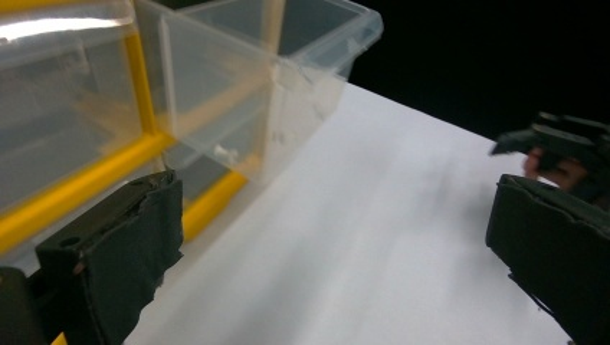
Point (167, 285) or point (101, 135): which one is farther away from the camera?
point (167, 285)

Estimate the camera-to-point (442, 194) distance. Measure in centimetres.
39.0 centimetres

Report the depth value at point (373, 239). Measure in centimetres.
32.1 centimetres

